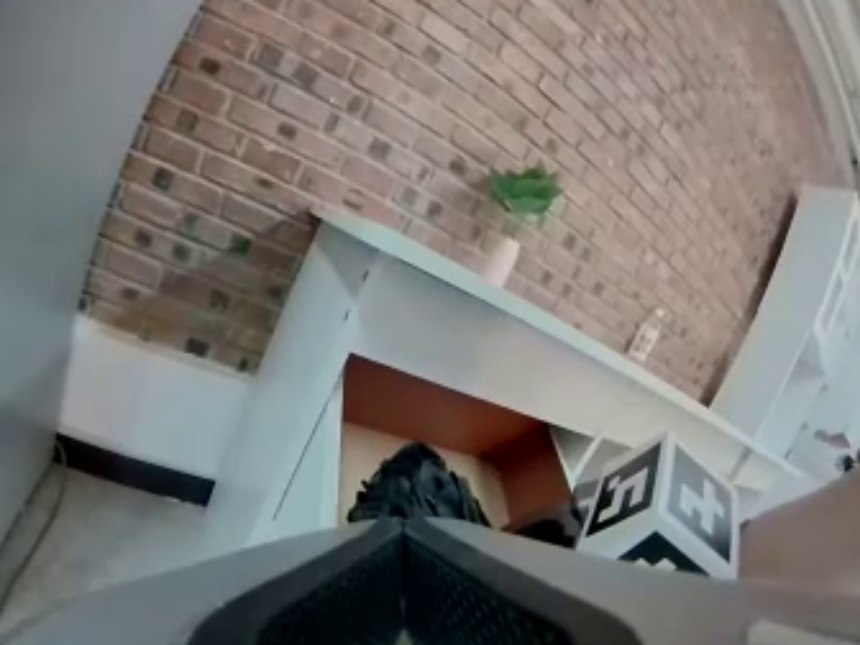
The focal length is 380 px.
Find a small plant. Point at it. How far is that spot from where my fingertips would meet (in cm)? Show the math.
Where the fingertips would meet: pixel (434, 512), depth: about 11.0 cm
Small plant: pixel (528, 193), depth: about 74.4 cm
Ahead = object depth - fingertip depth = 74.4 - 11.0 = 63.4 cm
Right of the fingertips: about 23.9 cm
Down from the fingertips: about -34.4 cm
Distance = sqrt(ahead^2 + right^2 + down^2) = sqrt(63.4^2 + 23.9^2 + (-34.4)^2) = 76.0 cm
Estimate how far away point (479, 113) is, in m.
0.808
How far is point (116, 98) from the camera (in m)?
0.435
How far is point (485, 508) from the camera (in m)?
0.463
